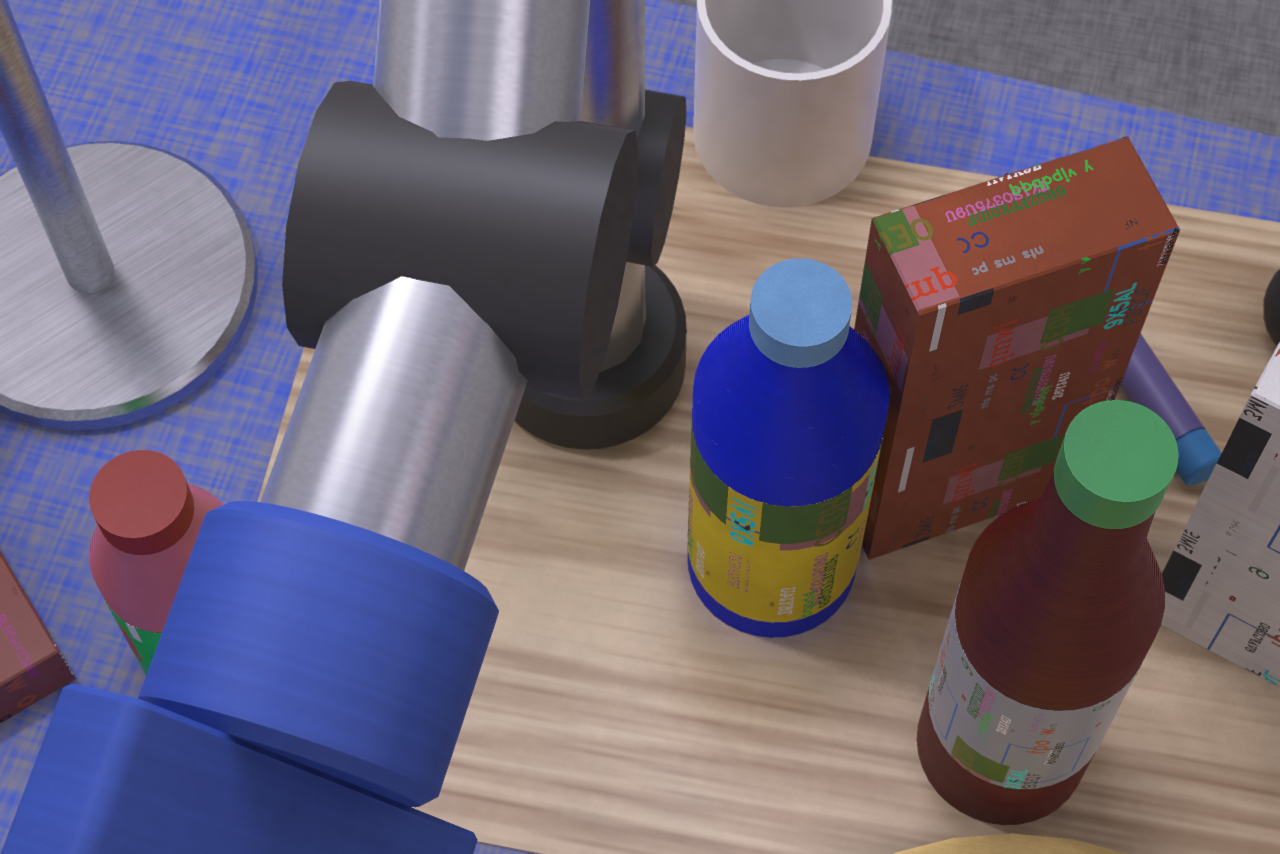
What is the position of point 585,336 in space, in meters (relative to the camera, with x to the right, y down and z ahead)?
(-0.011, -0.018, 0.460)

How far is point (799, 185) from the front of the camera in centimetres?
89.7

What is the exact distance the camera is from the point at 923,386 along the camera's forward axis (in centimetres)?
72.5

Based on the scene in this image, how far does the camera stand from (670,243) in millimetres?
903

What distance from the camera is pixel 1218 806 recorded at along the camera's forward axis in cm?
79.8

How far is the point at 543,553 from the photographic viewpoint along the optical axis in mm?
843

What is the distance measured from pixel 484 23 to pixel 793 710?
41.0cm

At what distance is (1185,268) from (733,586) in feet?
0.781

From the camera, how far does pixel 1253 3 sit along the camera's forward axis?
5.857ft

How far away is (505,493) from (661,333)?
83 millimetres

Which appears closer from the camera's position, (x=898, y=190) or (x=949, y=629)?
(x=949, y=629)

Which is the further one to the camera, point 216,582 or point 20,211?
point 20,211

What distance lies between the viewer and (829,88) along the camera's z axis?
0.843 meters

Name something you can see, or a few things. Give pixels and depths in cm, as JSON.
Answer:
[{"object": "box", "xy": [1003, 331], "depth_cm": 71.1}]

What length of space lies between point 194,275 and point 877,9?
0.919 feet

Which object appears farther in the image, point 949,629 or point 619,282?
point 949,629

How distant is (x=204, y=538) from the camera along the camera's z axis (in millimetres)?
446

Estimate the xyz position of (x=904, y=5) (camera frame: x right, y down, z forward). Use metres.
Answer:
(0.206, -0.328, 1.786)
